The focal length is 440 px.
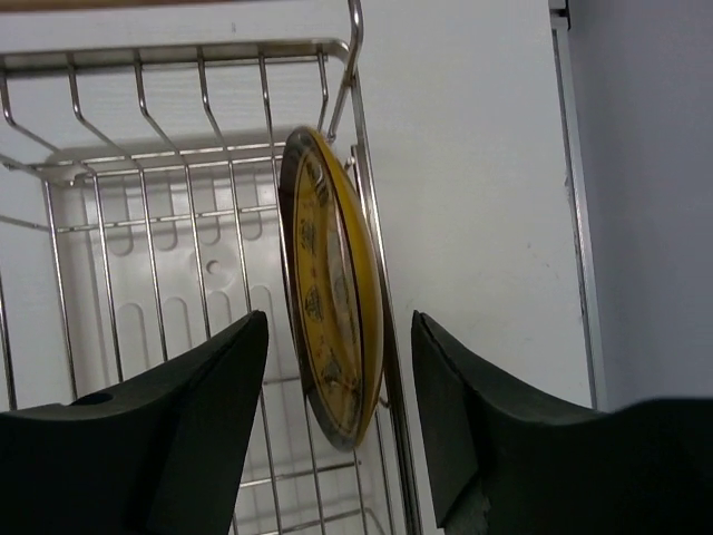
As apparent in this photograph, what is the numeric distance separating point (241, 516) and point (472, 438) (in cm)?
27.3

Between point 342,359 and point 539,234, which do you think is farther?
point 539,234

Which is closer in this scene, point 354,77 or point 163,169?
point 354,77

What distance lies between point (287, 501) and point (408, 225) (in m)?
0.212

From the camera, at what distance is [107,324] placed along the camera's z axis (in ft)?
0.942

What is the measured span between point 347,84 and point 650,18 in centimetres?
28.5

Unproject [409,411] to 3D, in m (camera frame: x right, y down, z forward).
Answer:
(0.039, 0.101, 0.321)

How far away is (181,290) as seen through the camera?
290 mm

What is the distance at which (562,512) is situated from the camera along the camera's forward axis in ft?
0.167

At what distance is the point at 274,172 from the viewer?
0.298m

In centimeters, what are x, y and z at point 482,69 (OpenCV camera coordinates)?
(9.9, -16.1, 34.1)

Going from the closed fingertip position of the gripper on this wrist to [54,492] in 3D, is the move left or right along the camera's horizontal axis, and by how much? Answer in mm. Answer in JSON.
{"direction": "left", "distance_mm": 29}

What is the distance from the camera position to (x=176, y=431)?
75 millimetres

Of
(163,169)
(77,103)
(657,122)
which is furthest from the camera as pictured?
(657,122)

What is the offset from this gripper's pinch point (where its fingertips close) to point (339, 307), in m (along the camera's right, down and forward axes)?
(-0.003, 0.001, 0.082)

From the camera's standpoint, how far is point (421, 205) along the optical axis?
1.081 feet

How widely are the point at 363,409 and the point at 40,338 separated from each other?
0.811ft

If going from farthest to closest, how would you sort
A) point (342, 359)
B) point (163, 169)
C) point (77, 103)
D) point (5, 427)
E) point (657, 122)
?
point (657, 122) → point (163, 169) → point (342, 359) → point (77, 103) → point (5, 427)

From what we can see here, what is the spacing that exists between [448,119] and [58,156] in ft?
0.913

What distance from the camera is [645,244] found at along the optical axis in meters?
0.337

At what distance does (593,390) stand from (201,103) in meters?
0.375

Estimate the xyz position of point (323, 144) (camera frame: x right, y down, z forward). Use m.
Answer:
(-0.012, -0.049, 0.163)

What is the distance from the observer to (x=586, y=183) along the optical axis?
0.364 meters

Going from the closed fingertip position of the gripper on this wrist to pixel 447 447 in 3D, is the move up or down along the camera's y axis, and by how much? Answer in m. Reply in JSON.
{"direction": "down", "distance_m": 0.021}

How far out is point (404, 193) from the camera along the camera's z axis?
0.328m

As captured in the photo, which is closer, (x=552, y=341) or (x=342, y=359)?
(x=342, y=359)

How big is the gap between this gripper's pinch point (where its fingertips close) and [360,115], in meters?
0.089
